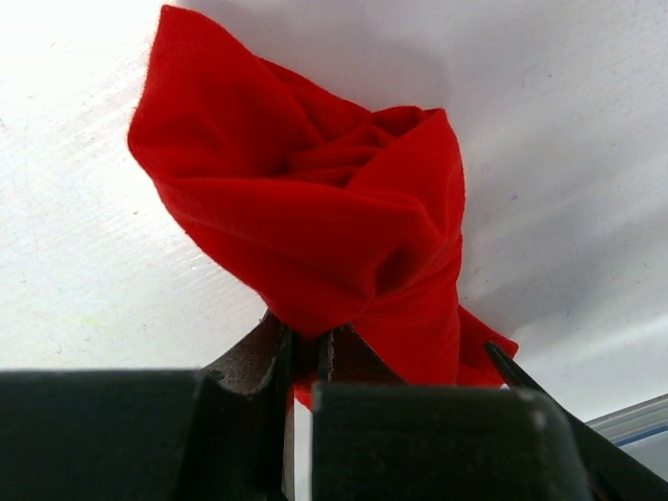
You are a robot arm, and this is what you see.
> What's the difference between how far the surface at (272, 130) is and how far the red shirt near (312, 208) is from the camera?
2.3 centimeters.
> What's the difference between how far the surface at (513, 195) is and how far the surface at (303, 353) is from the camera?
7.9 centimeters.
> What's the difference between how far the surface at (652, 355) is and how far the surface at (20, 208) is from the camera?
15.1 centimeters.
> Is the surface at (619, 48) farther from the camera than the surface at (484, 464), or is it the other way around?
The surface at (619, 48).
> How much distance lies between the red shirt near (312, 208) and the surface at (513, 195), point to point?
10.8 centimeters.
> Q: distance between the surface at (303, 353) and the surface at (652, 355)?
31.0 centimeters.
